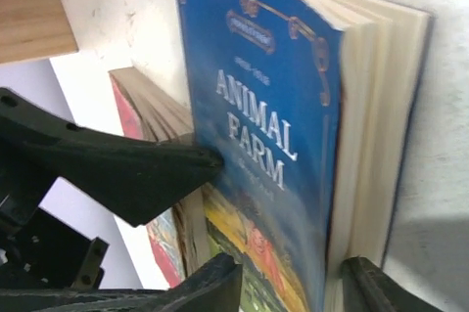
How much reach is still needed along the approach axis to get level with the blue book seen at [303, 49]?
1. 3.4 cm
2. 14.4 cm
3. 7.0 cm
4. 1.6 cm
1.

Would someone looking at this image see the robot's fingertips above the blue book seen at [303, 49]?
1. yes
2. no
2.

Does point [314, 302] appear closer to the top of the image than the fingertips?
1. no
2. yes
1.

